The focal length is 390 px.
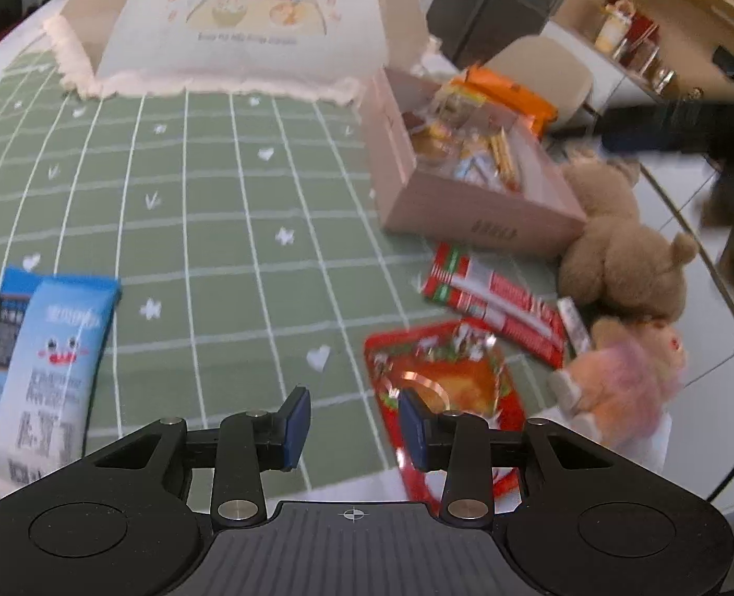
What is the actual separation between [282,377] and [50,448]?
0.14 meters

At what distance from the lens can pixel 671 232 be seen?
83.7 cm

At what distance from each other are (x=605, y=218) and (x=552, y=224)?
6.9 centimetres

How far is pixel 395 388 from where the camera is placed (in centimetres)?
23.9

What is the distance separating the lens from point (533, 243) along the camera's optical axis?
35.0 centimetres

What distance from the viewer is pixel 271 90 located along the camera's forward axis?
15.35 inches

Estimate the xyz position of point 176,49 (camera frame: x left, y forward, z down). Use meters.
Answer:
(0.210, 0.334, -0.281)

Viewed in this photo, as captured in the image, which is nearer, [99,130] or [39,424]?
[39,424]

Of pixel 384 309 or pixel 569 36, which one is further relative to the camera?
pixel 569 36

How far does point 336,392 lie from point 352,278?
88 mm

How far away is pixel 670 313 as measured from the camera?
0.28 m

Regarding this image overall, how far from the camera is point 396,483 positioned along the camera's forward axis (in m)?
0.21

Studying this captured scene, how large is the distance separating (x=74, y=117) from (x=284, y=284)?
298 millimetres

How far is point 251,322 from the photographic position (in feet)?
0.77

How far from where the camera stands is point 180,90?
1.138 feet

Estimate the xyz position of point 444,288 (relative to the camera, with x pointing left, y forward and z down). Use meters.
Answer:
(-0.060, 0.299, -0.007)

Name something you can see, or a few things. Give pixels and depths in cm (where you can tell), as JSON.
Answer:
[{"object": "pink plush toy", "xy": [628, 375], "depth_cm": 26.1}, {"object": "brown plush bear", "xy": [623, 266], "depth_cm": 28.6}, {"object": "pink box", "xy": [482, 214], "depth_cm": 31.1}, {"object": "orange packet", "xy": [513, 94], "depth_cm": 43.9}, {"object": "red snack pouch", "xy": [450, 380], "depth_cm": 24.6}, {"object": "white mesh food cover", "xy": [242, 26]}]
